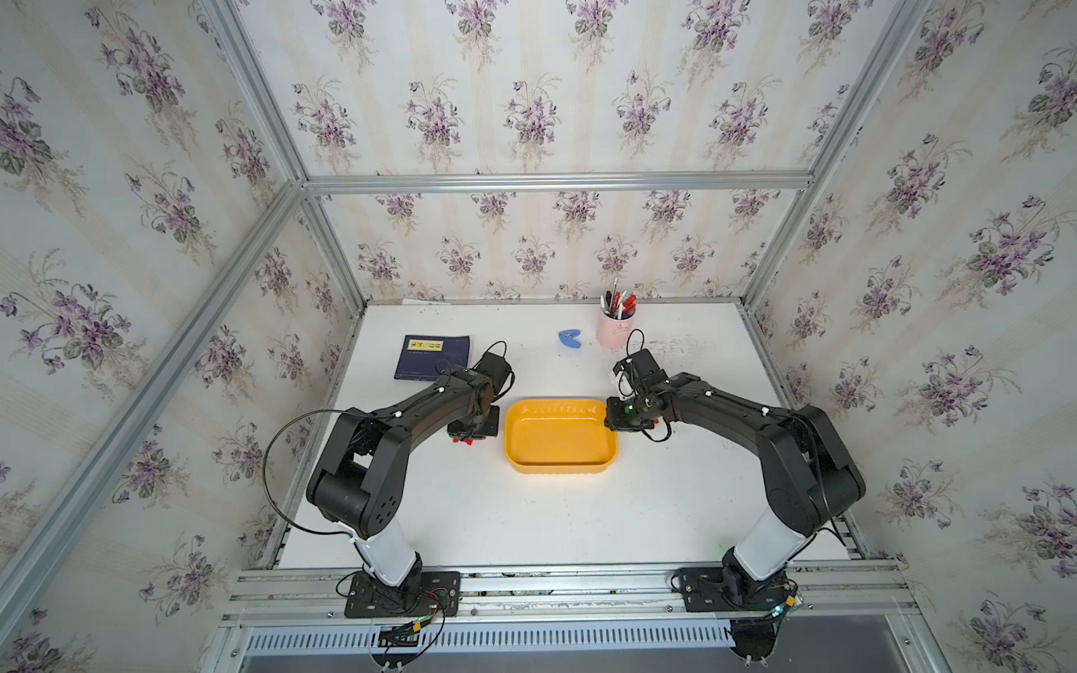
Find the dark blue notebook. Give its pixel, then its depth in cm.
(422, 358), 107.9 cm
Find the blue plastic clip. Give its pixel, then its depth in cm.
(567, 337), 112.6 cm
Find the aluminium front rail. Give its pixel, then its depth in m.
(844, 611), 0.742 m
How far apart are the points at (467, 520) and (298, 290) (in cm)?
67.5
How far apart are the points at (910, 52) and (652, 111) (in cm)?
45.3
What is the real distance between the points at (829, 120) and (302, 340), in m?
1.30
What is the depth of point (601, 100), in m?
0.86
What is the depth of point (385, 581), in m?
0.61
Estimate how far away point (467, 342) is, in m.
1.10
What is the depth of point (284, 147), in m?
0.87
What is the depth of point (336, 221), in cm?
105.7
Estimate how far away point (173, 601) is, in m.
0.64
